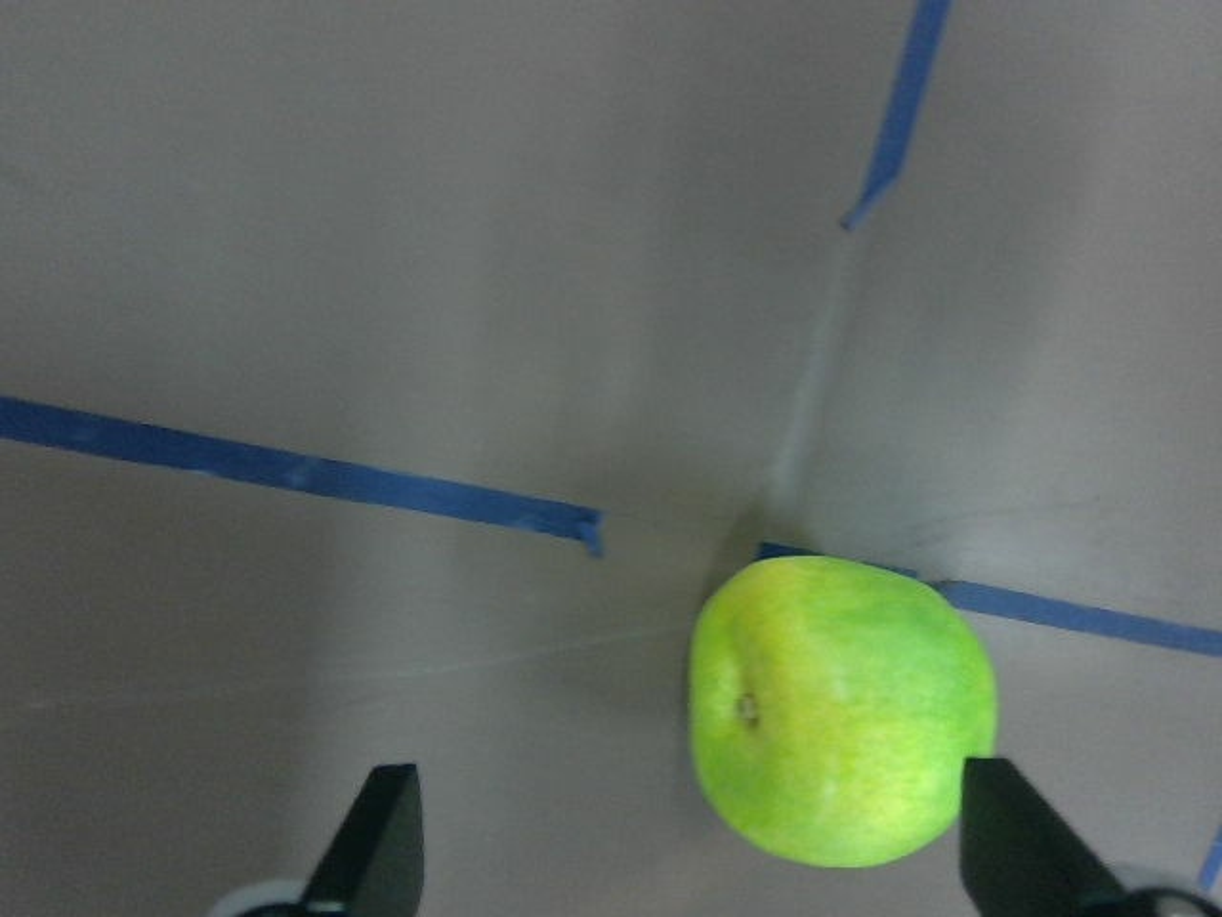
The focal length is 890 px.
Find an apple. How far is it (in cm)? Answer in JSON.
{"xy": [842, 688], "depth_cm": 20.8}
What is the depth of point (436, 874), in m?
0.269
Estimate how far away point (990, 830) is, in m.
0.133
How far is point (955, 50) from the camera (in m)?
0.247
